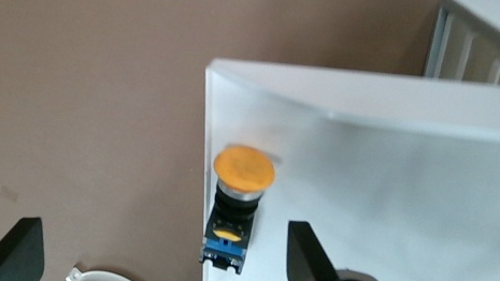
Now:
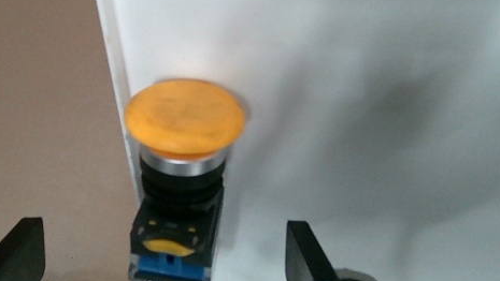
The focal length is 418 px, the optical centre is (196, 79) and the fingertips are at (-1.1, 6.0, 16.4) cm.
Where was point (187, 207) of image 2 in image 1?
[239, 216]
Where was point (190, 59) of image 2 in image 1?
[248, 136]
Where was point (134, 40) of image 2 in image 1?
[222, 125]
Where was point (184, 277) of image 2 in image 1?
[231, 253]
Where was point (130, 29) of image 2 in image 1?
[222, 119]
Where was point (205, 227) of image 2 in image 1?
[247, 227]
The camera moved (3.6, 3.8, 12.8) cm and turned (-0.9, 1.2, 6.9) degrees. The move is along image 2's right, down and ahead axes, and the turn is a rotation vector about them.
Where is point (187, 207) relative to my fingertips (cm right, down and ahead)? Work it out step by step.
In image 1: (239, 216)
Lens distortion: small
Without the rotation = (239, 216) rotated by (0.9, -1.2, -6.9) degrees = (246, 203)
Shift in x = 246 - 187 = 59 px
Pixels from centre = 246 - 196 = 50 px
Depth = (focal length · move right - pixels from centre · move ahead) / shift = (418 · 3.6 - 50 · 12.8) / 59 = (1504.8 - 640) / 59 = 864.8 / 59 = 14.7 cm
Right of the camera = (x - centre x) · depth / focal length = (187 - 196) · 14.7 / 418 = -0.3 cm
Down from the camera = (y - centre y) · depth / focal length = (207 - 79) · 14.7 / 418 = 4.5 cm
From the fingertips = (right, down, depth) - fingertips = (-0.3, 4.5, 14.7) - (-1.1, 6.0, 16.4) = (0.8, -1.5, -1.7) cm
Is that point where the fingertips would close? maybe
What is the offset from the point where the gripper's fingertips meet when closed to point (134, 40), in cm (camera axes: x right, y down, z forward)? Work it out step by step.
In image 1: (222, 125)
Lens distortion: small
Without the rotation = (222, 125) rotated by (0.9, -1.2, -6.9) degrees = (218, 115)
Shift in x = 218 - 134 = 84 px
Pixels from centre = 218 - 196 = 22 px
Depth = (focal length · move right - pixels from centre · move ahead) / shift = (418 · 3.6 - 22 · 12.8) / 84 = (1504.8 - 281.6) / 84 = 1223.2 / 84 = 14.6 cm
Right of the camera = (x - centre x) · depth / focal length = (134 - 196) · 14.6 / 418 = -2.2 cm
Down from the camera = (y - centre y) · depth / focal length = (40 - 79) · 14.6 / 418 = -1.4 cm
From the fingertips = (right, down, depth) - fingertips = (-2.2, -1.4, 14.6) - (-1.1, 6.0, 16.4) = (-1.1, -7.4, -1.8) cm
Is that point where the fingertips would close? no
